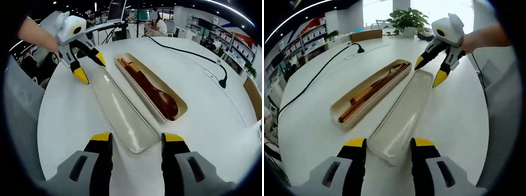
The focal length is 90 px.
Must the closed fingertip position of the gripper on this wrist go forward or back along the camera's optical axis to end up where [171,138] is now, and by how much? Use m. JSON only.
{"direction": "back", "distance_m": 0.042}

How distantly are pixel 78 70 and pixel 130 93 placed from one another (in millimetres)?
138

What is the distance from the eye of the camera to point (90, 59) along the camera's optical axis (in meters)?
0.297

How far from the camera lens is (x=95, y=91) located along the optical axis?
181 mm

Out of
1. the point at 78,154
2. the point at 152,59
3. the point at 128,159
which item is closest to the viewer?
the point at 78,154

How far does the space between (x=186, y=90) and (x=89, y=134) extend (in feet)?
0.723

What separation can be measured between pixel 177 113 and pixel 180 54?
0.317 meters

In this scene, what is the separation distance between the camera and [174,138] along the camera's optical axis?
8.4cm

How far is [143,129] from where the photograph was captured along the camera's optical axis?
128 millimetres

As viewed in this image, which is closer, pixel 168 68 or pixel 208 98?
pixel 208 98

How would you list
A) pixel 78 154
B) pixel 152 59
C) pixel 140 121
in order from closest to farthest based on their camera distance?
pixel 78 154 → pixel 140 121 → pixel 152 59

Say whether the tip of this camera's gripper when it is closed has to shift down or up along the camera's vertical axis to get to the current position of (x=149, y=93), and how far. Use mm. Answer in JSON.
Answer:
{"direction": "up", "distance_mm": 59}

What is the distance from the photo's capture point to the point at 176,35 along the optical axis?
2467mm

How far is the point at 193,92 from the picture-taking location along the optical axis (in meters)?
0.177

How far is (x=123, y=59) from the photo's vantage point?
251 mm

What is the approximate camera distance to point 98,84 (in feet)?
0.639

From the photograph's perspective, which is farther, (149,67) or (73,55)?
(149,67)

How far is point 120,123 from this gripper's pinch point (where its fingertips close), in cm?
3.7

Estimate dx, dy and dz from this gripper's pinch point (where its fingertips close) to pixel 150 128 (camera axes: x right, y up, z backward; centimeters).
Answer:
(1.3, 0.2, -0.1)

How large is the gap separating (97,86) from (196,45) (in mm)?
784

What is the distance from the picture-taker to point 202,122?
12.8cm

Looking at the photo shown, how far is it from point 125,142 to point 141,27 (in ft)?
7.084

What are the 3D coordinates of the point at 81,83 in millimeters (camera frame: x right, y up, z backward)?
(-147, 33, -203)

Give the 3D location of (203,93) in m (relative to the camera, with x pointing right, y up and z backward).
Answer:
(0.175, 0.004, -0.173)

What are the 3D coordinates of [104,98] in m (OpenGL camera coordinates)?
(-0.062, -0.007, -0.168)

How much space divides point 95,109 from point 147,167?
138 mm

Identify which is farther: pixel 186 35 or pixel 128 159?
pixel 186 35
